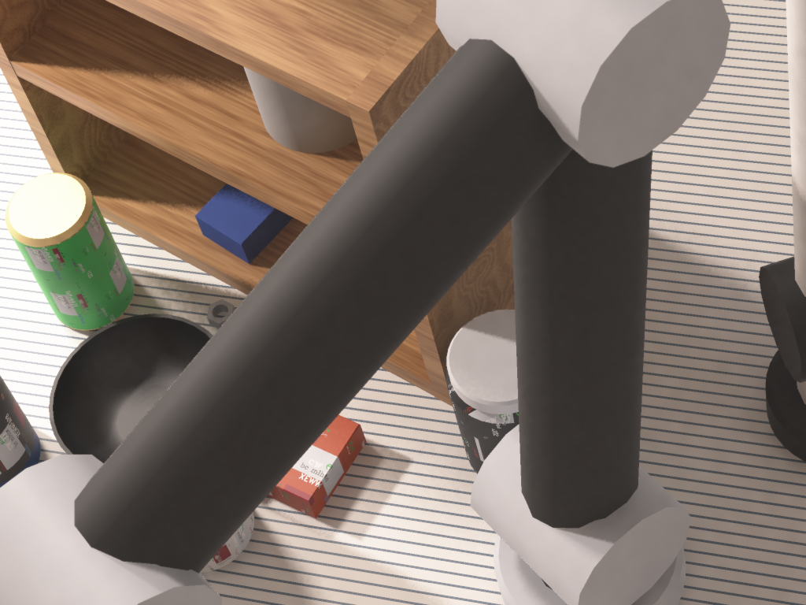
In three-dimensional space, how far apart are the nut at pixel <217, 309> and the block at pixel <240, 222>? -> Roughly 0.2 ft.
What's the distance between the spot at pixel <125, 134> and the can at pixel <70, 250>? -> My estimate is 0.6 ft.
Depth to the nut at pixel <217, 309>, please. -> It's about 5.3 ft away.
How far from the camera would you say the spot at pixel <281, 91> is? -> I'd say 4.6 ft.
